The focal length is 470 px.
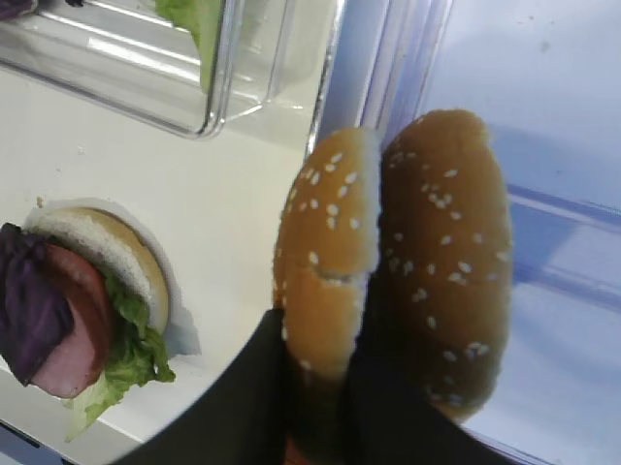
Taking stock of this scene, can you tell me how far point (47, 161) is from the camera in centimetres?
25.0

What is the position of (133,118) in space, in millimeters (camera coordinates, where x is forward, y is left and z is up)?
(222, 84, 46)

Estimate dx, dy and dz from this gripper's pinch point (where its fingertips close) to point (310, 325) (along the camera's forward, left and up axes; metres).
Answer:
(-0.032, 0.000, 0.013)

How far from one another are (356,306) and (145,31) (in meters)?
0.17

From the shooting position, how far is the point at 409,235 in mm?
114

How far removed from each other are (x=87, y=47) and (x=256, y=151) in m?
0.09

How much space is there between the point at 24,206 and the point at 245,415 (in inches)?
9.72

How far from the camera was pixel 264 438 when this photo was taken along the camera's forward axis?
0.233ft

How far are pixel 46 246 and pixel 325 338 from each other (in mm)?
192

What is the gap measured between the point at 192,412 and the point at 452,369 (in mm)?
60

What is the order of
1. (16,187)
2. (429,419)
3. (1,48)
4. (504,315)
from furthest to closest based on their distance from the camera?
1. (16,187)
2. (1,48)
3. (504,315)
4. (429,419)

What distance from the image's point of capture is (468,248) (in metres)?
0.10

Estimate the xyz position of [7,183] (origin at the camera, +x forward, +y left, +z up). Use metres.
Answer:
(0.265, 0.170, 0.019)

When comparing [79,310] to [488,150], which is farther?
[79,310]

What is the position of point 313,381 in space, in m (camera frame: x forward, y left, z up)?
(0.088, 0.000, -0.030)

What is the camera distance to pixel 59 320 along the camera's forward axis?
21.3cm

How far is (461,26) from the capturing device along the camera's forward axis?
16.5 cm

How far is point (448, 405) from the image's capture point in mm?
113

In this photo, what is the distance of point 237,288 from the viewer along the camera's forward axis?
0.756 ft

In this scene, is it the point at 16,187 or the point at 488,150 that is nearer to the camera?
the point at 488,150

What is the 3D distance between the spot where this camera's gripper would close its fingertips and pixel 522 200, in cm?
10.3

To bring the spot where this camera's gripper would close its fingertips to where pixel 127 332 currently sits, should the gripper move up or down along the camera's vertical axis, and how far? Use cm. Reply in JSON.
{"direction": "down", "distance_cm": 2.4}

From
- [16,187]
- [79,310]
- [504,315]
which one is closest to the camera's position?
[504,315]

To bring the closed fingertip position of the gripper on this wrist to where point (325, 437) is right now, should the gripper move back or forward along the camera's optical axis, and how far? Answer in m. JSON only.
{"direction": "back", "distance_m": 0.029}

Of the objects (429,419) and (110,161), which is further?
(110,161)

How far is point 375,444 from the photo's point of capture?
0.07 m

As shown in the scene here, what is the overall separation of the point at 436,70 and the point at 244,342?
156 millimetres
